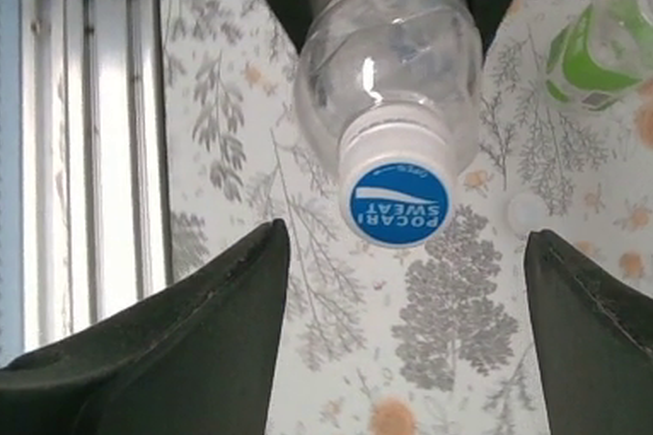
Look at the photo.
Input: Putting the blue-topped cap at (398, 200) and the green-tinted bottle at (611, 53) in a lunchbox without changing their sideways order in the image, on which side does the green-tinted bottle at (611, 53) end up: right or left?
Output: right
Input: Treating the image as a 2D array with row 0 at the bottom, is the green-tinted bottle at (611, 53) in a higher-numbered row than the blue-topped cap at (398, 200)?
Output: yes
Input: For the green-tinted bottle at (611, 53) and the blue-topped cap at (398, 200) to be equally far from the camera by moving only the green-tinted bottle at (611, 53), should the green-tinted bottle at (611, 53) go away from the camera or toward the camera?
Output: toward the camera
Input: Which half of the picture (left or right) would you mask so that the green-tinted bottle at (611, 53) disappears?
Output: right
